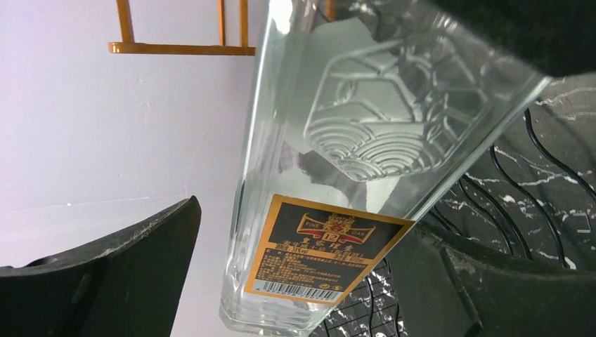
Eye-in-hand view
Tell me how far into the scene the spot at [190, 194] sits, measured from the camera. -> 0.576m
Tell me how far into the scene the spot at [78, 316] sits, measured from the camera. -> 0.067m
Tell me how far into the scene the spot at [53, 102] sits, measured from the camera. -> 0.471m
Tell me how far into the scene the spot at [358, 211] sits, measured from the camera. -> 0.087m
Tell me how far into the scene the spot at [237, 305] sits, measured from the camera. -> 0.144m
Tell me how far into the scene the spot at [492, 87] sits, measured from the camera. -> 0.060m
